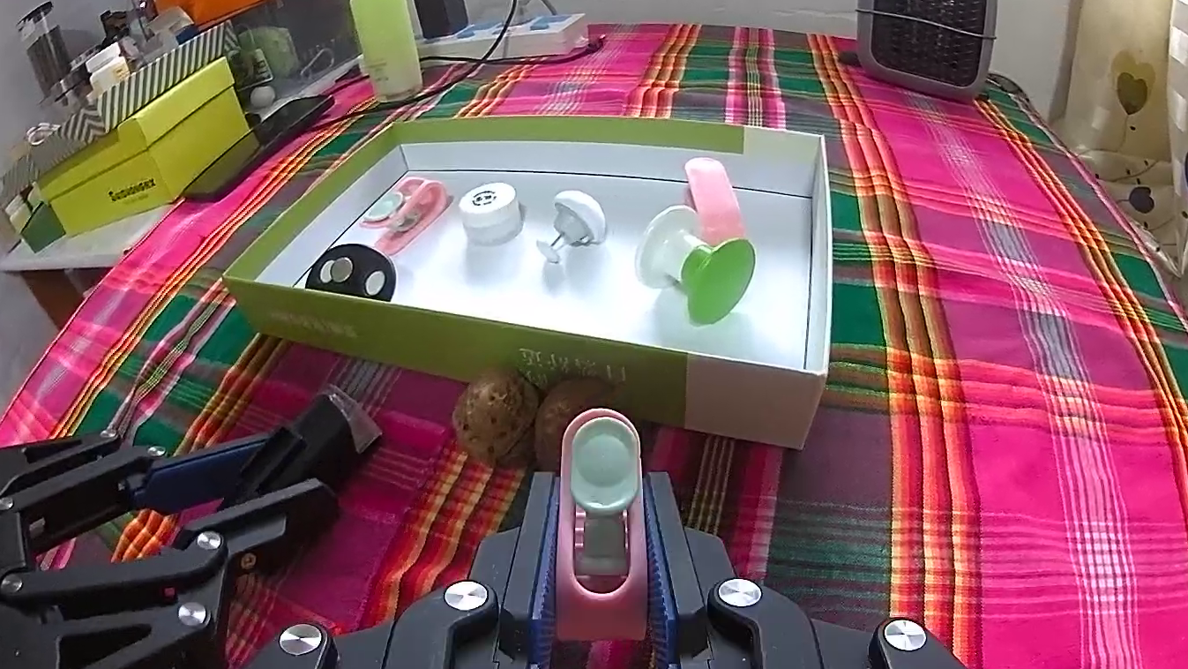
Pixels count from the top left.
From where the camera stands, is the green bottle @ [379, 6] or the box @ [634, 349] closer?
The box.
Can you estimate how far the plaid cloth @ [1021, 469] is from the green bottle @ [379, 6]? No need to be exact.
0.52 metres.
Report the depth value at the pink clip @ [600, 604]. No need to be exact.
0.10 metres.
